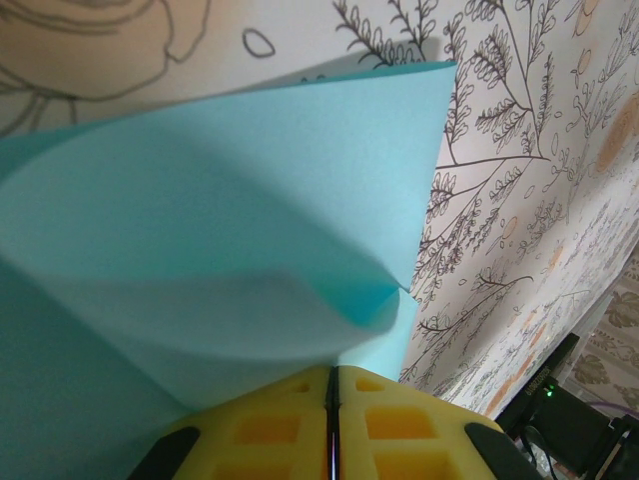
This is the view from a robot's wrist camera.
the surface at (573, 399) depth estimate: 36.9 centimetres
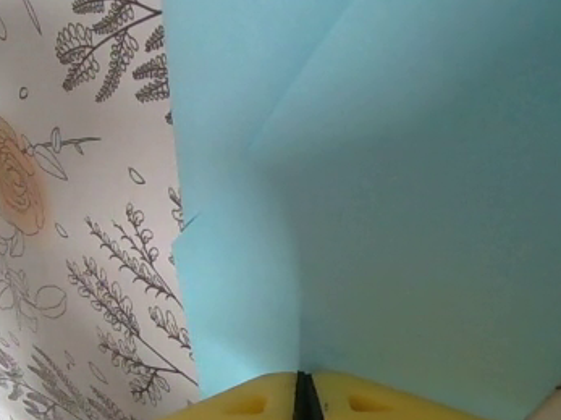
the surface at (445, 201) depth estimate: 6.7 centimetres
